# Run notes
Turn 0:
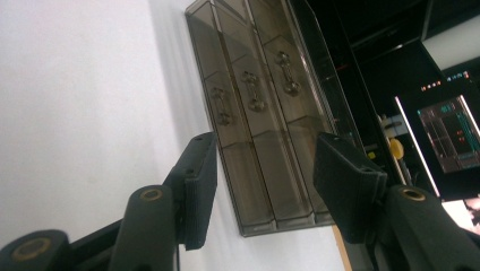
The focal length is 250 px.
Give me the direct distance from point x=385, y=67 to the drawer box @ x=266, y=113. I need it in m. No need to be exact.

Around 1.82 meters

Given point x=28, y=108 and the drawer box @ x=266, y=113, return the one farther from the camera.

The drawer box @ x=266, y=113

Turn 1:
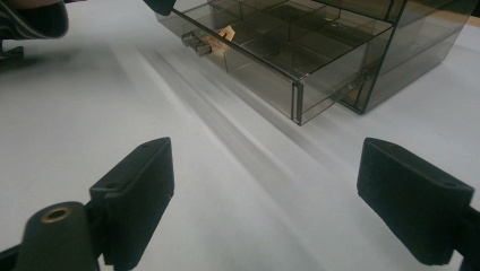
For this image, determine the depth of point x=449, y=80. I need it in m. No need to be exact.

Around 0.23 meters

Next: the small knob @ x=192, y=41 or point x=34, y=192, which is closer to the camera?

Point x=34, y=192

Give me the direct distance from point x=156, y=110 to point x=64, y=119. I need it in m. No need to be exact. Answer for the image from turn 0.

Around 0.06 meters

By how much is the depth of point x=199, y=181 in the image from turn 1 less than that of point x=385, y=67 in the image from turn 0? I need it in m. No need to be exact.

1.52 meters

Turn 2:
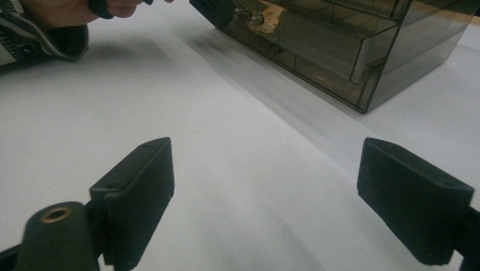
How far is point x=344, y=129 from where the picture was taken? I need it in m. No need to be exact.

Around 0.19 meters

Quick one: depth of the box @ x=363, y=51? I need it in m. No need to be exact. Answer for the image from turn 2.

Around 0.17 meters

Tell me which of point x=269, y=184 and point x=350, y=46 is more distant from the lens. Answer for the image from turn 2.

Point x=350, y=46

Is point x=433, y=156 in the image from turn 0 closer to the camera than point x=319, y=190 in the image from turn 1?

Nope

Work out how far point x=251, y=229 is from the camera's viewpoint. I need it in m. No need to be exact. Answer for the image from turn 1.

Around 0.14 meters

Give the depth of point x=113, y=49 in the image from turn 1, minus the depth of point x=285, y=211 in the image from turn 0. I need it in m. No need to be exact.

0.11 meters

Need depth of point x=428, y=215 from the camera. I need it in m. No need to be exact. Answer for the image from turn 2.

Around 0.07 meters

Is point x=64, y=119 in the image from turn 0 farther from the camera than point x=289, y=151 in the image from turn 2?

Nope

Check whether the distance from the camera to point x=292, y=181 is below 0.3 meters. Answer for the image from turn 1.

Yep

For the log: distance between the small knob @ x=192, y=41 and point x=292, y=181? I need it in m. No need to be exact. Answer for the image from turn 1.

Around 0.14 meters

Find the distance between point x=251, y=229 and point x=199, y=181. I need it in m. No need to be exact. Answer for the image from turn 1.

Around 0.05 meters

